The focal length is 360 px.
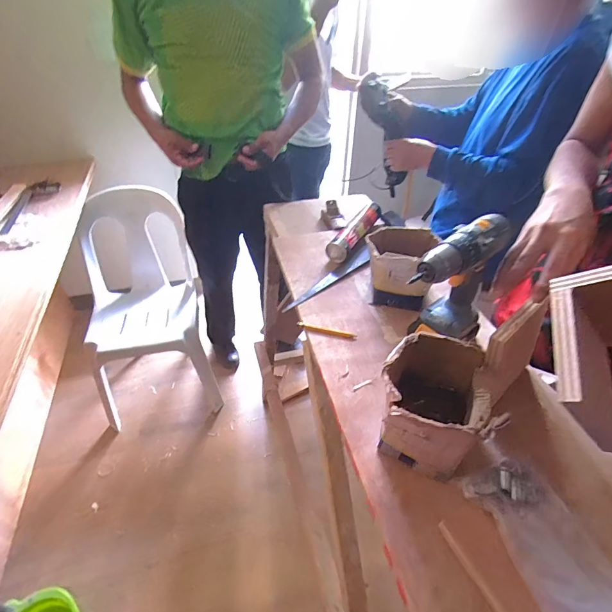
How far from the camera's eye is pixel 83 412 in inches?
59.94

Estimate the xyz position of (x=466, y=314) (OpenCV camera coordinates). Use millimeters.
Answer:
(255, 13, 574)

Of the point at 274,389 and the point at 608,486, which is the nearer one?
the point at 608,486

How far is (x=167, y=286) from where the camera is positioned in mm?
1513

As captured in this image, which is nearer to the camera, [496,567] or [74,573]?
[496,567]

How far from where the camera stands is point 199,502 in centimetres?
128.8

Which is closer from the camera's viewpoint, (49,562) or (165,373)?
(49,562)

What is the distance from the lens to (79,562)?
1125 mm

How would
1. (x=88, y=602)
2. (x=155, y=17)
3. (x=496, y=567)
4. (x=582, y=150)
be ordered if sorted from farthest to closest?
(x=88, y=602) > (x=155, y=17) > (x=582, y=150) > (x=496, y=567)

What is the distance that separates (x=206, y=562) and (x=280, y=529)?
0.822ft

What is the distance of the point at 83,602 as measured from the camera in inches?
41.51

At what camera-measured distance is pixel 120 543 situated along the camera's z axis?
1.17 metres

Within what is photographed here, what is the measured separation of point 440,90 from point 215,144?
1290 millimetres

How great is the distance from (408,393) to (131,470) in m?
1.25

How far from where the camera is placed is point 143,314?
1.45 m

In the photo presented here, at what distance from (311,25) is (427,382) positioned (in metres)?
0.95

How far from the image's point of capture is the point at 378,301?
68.9cm

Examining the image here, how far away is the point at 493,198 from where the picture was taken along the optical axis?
98.5 centimetres

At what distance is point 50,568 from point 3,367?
0.81m

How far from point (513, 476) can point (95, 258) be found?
1.47 meters

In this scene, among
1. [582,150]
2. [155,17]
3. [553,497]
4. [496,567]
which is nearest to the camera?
[496,567]

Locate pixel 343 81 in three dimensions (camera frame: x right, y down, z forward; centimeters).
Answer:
(16.0, -95.8, 154.6)

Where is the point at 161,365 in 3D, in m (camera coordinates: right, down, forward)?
(-0.704, 0.293, 1.769)
